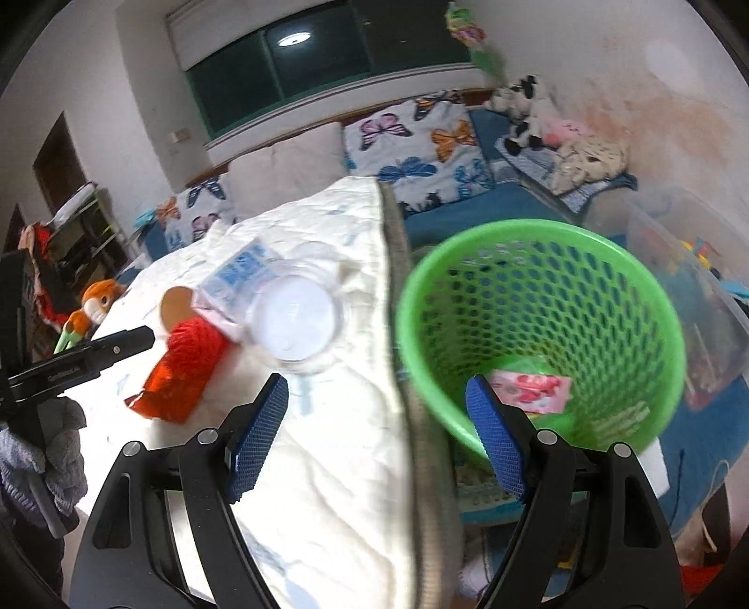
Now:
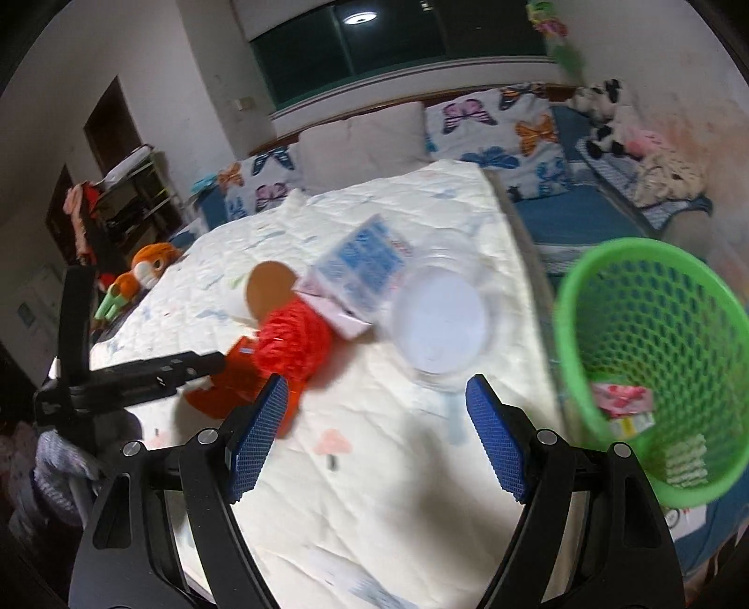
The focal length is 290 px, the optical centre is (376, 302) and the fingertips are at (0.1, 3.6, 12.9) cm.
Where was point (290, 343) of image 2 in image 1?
[186, 346]
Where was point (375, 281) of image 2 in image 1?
[251, 293]
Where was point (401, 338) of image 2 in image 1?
[262, 335]
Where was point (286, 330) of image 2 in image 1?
[183, 336]
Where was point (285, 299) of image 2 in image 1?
[189, 315]
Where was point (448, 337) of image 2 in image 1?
[299, 330]
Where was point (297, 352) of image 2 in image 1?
[192, 353]
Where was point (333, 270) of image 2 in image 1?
[214, 287]
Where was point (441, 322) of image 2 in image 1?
[292, 319]
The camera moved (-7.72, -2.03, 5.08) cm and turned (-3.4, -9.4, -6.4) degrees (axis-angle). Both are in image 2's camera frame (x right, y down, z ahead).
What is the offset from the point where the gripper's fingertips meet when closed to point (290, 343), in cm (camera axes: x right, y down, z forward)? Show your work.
Match in image 1: (186, 346)
Lens distortion: too large to triangulate
Estimated depth ~ 19.8 cm
Right of the camera ~ -6.2 cm
Down from the camera ~ 2.9 cm
Offset = (right, down, depth) - fingertips = (-6.2, 2.9, 19.8) - (0.1, 3.6, 12.9) = (-6.3, -0.7, 6.9) cm
Would closing now pinch that exact spot? no
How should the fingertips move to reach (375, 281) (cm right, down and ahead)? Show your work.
Match in image 1: (251, 293)
Lens distortion: too large to triangulate
Estimated depth ~ 23.2 cm
Right of the camera = (x - centre x) * depth / focal length = (375 - 376) * 23.2 / 290 = -0.1 cm
Down from the camera = (y - centre y) * depth / focal length = (281 - 302) * 23.2 / 290 = -1.7 cm
Offset = (right, down, depth) - fingertips = (-0.1, -1.7, 23.2) - (0.1, 3.6, 12.9) = (-0.2, -5.3, 10.3) cm
Would closing now pinch that exact spot? no
